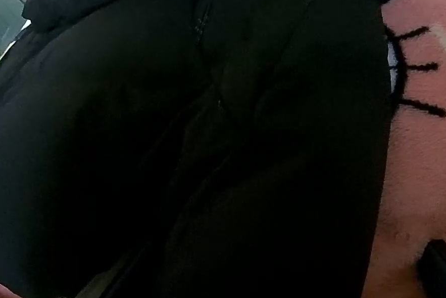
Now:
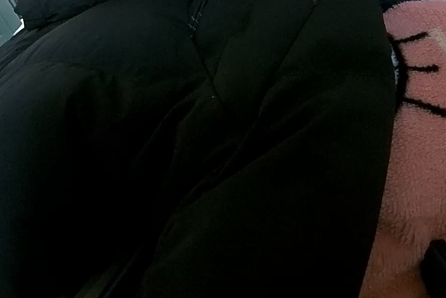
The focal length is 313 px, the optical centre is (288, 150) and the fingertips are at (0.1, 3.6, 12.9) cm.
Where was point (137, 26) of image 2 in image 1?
[144, 33]
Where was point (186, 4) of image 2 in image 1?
[190, 6]
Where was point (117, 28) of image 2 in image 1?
[126, 36]
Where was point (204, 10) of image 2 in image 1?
[208, 14]
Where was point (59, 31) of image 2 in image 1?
[68, 36]
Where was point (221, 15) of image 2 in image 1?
[222, 15]
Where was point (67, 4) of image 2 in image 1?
[74, 6]
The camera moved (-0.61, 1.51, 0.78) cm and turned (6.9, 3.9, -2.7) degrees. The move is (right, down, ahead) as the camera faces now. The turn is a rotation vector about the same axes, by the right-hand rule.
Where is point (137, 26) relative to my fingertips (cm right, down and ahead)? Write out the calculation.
Same point in image 1: (144, 33)
Lens distortion: noticeable, but triangulation still works here
Without the rotation = (144, 33) rotated by (-6.9, -3.9, 2.7) degrees = (128, 64)
Disparity in y = 64 - 26 = 38 px
Pixels from centre = 64 - 150 = -86 px
Depth = (focal length × move down - pixels from centre × move ahead) / disparity = (313 × 1.51 - (-86) × 0.78) / 38 = (472.63 - (-67.08)) / 38 = 539.71 / 38 = 14.2 cm
Right of the camera ≈ -8.0 cm
Down from the camera ≈ -6.6 cm
Offset = (right, down, depth) - fingertips = (-8.0, -6.6, 14.2) - (0.1, 3.6, 12.9) = (-8.1, -10.2, 1.3) cm
Is that point where the fingertips would close? no
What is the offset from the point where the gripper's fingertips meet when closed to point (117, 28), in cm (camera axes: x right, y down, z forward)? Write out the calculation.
Same point in image 1: (126, 36)
Lens distortion: noticeable, but triangulation still works here
Without the rotation = (126, 36) rotated by (-6.9, -3.9, 2.7) degrees = (110, 66)
Disparity in y = 66 - 28 = 38 px
Pixels from centre = 66 - 150 = -84 px
Depth = (focal length × move down - pixels from centre × move ahead) / disparity = (313 × 1.51 - (-84) × 0.78) / 38 = (472.63 - (-65.52)) / 38 = 538.15 / 38 = 14.2 cm
Right of the camera ≈ -9.3 cm
Down from the camera ≈ -6.6 cm
Offset = (right, down, depth) - fingertips = (-9.3, -6.6, 14.2) - (0.1, 3.6, 12.9) = (-9.4, -10.2, 1.3) cm
Is that point where the fingertips would close? no
